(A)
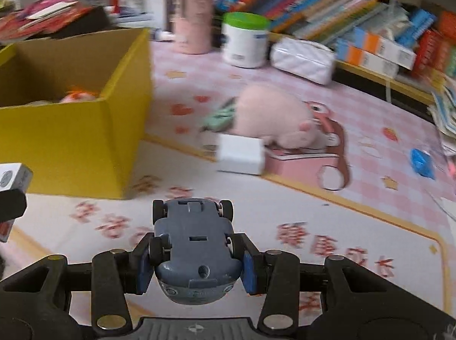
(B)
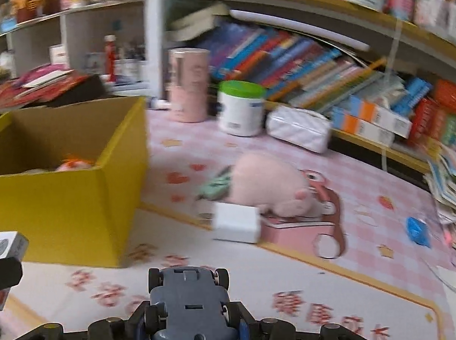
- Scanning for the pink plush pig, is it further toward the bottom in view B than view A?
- yes
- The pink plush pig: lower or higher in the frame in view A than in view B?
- higher
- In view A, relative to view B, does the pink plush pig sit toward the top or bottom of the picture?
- top
